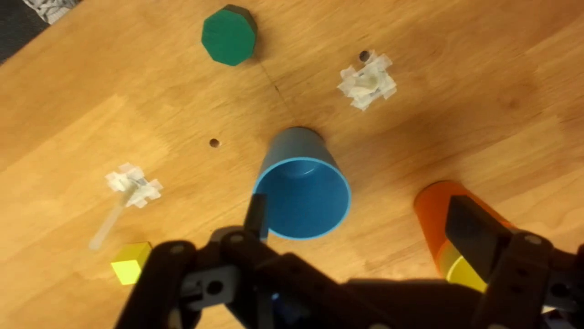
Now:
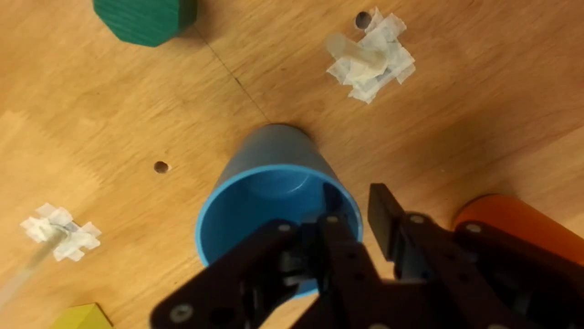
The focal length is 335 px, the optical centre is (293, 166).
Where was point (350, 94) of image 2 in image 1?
[351, 103]
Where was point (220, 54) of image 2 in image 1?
[267, 69]
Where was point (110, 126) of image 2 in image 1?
[183, 111]
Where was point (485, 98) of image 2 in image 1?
[442, 113]
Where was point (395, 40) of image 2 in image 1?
[384, 71]
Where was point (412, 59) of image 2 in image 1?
[395, 84]
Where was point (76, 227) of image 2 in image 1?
[146, 182]
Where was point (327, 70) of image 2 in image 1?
[338, 86]
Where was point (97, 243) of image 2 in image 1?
[158, 195]
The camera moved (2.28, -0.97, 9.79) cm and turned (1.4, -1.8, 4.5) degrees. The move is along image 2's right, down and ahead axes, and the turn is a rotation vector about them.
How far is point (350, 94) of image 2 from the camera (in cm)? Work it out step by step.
In image 1: (351, 103)
Lens distortion: small
With the camera's turn undone = (351, 103) rotated by (-1.4, 1.8, -4.5) degrees = (357, 106)
Parallax in y = 106 - 94 = 12 px
Pixels from centre = 106 - 166 = -60 px
Depth = (focal length * move down - pixels from centre * move ahead) / parallax = (335 * (-0.97) - (-60) * 9.79) / 12 = (-324.95 - (-587.4)) / 12 = 262.45 / 12 = 21.9 cm
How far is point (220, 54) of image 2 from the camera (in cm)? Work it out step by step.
In image 1: (267, 69)
Lens distortion: small
With the camera's turn undone = (267, 69) rotated by (-1.4, 1.8, -4.5) degrees = (271, 80)
Parallax in x = 271 - 220 = 51 px
Pixels from centre = 271 - 293 = -22 px
Depth = (focal length * move right - pixels from centre * move ahead) / parallax = (335 * 2.28 - (-22) * 9.79) / 51 = (763.8 - (-215.38)) / 51 = 979.18 / 51 = 19.2 cm
